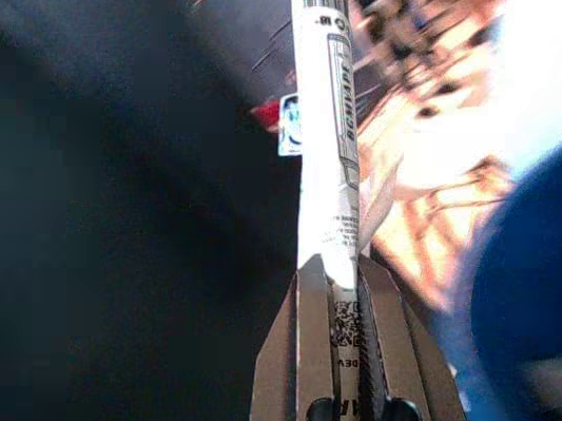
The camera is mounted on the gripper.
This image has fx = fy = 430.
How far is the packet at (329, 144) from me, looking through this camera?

0.114m

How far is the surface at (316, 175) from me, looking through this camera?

0.111m

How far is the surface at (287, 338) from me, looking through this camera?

0.077m

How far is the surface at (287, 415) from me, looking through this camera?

0.065m

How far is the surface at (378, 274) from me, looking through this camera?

0.093m

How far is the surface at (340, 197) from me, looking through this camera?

0.108m

